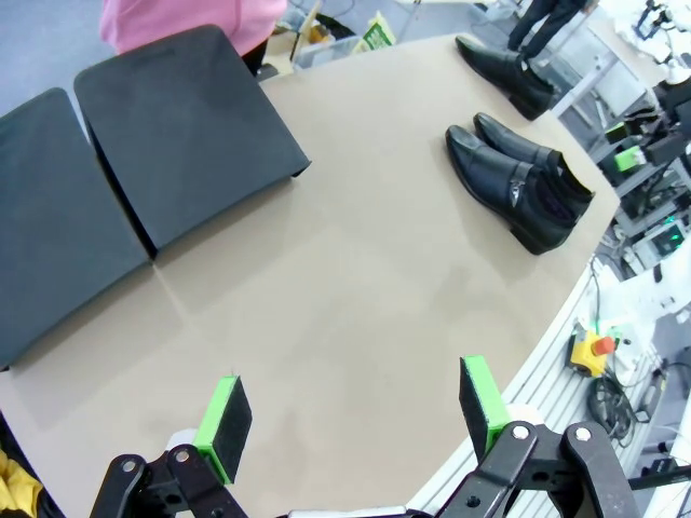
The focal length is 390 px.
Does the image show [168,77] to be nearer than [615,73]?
Yes

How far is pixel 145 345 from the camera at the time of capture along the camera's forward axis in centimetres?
38.7

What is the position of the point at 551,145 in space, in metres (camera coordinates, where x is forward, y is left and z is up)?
(0.787, -0.469, 0.274)

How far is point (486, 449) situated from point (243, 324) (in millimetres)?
371

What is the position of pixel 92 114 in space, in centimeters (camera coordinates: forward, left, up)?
(35.3, 28.6, 16.8)

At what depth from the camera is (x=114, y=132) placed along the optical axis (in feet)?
1.195

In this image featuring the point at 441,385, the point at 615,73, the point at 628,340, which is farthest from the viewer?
the point at 615,73

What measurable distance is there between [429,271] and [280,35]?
59.80 inches

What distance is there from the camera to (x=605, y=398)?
0.700 meters

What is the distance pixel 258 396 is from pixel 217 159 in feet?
0.886

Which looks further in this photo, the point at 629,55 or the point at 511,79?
the point at 629,55

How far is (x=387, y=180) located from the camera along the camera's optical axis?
1.906 feet

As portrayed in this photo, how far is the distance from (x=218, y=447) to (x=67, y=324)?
1.256 ft

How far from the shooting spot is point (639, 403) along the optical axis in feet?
2.449

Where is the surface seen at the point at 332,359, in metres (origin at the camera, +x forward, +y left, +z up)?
(0.450, 0.017, -0.112)

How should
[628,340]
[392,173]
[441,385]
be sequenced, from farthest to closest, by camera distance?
[628,340]
[392,173]
[441,385]

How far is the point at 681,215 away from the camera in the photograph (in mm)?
1981

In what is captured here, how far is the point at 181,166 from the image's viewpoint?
15.66 inches

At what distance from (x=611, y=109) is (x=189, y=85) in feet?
11.142

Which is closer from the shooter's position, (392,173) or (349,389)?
(349,389)

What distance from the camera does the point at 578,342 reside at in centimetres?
71.8

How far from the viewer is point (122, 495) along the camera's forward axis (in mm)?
73

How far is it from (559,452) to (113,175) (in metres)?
0.439
